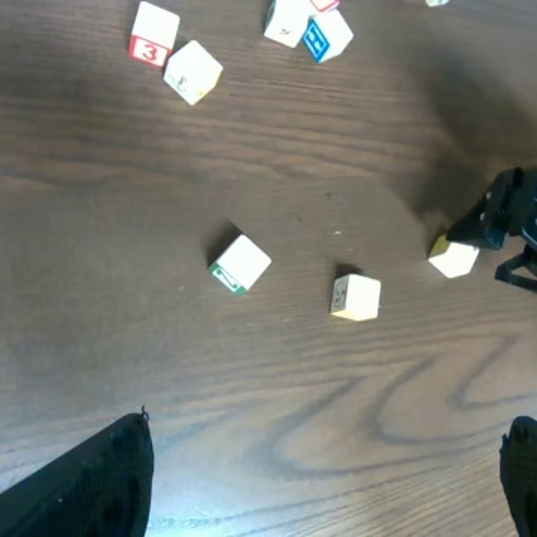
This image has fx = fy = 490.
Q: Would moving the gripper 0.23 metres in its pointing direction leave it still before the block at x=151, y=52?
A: Yes
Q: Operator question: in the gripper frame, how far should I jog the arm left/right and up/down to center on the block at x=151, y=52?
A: Left by 13.8 centimetres, up by 5.8 centimetres
